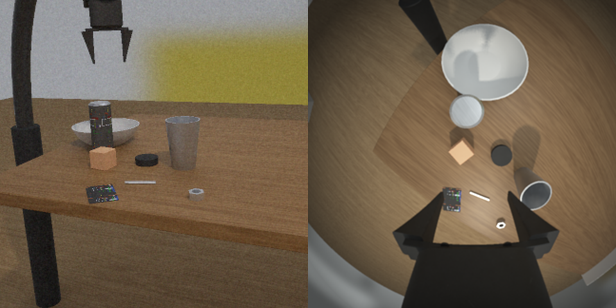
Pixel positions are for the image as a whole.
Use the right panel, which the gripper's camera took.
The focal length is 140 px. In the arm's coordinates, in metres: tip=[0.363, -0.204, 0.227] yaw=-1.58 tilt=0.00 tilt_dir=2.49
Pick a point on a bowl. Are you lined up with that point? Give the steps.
Bowl: at (485, 61)
Where the gripper would land: (475, 144)
Offset right in the picture ≈ 0.024 m
Offset up in the picture ≈ 0.205 m
Picture right, in the arm's axes = (cos(yaw), sin(yaw)) = (cos(-1.58), sin(-1.58)) = (-0.009, -1.000)
Picture up, in the arm's axes = (-sin(yaw), cos(yaw)) = (1.000, -0.009)
Move = offset right × picture right + offset up × picture up = 0.024 × (-0.009, -1.000) + 0.205 × (1.000, -0.009) = (0.205, -0.026) m
Target = tip + move = (0.363, -0.204) + (0.205, -0.026) = (0.568, -0.230) m
Distance to move = √(0.205² + (-0.026)²) = 0.207 m
Lined up (within 0.02 m)? 0.207 ≥ 0.02, so no
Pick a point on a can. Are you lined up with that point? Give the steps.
Can: at (466, 111)
Where the gripper would land: (475, 144)
Offset right in the picture ≈ -0.013 m
Offset up in the picture ≈ 0.081 m
Picture right, in the arm's axes = (cos(yaw), sin(yaw)) = (cos(-1.58), sin(-1.58)) = (-0.009, -1.000)
Picture up, in the arm's axes = (-sin(yaw), cos(yaw)) = (1.000, -0.009)
Move = offset right × picture right + offset up × picture up = -0.013 × (-0.009, -1.000) + 0.081 × (1.000, -0.009) = (0.081, 0.012) m
Target = tip + move = (0.363, -0.204) + (0.081, 0.012) = (0.444, -0.192) m
Distance to move = √(0.081² + 0.012²) = 0.082 m
Lined up (within 0.02 m)? 0.082 ≥ 0.02, so no
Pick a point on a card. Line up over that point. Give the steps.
Card: at (452, 199)
Where the gripper would land: (475, 144)
Offset right in the picture ≈ -0.069 m
Offset up in the picture ≈ -0.164 m
Picture right, in the arm's axes = (cos(yaw), sin(yaw)) = (cos(-1.58), sin(-1.58)) = (-0.009, -1.000)
Picture up, in the arm's axes = (-sin(yaw), cos(yaw)) = (1.000, -0.009)
Move = offset right × picture right + offset up × picture up = -0.069 × (-0.009, -1.000) + (-0.164) × (1.000, -0.009) = (-0.163, 0.070) m
Target = tip + move = (0.363, -0.204) + (-0.163, 0.070) = (0.200, -0.134) m
Distance to move = √((-0.163)² + 0.070²) = 0.177 m
Lined up already (within 0.02 m)? 0.177 ≥ 0.02, so no
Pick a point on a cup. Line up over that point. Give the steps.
Cup: at (534, 191)
Where the gripper would land: (475, 144)
Offset right in the picture ≈ 0.151 m
Offset up in the picture ≈ -0.111 m
Picture right, in the arm's axes = (cos(yaw), sin(yaw)) = (cos(-1.58), sin(-1.58)) = (-0.009, -1.000)
Picture up, in the arm's axes = (-sin(yaw), cos(yaw)) = (1.000, -0.009)
Move = offset right × picture right + offset up × picture up = 0.151 × (-0.009, -1.000) + (-0.111) × (1.000, -0.009) = (-0.112, -0.150) m
Target = tip + move = (0.363, -0.204) + (-0.112, -0.150) = (0.251, -0.354) m
Distance to move = √((-0.112)² + (-0.150)²) = 0.187 m
Lined up already (within 0.02 m)? 0.187 ≥ 0.02, so no
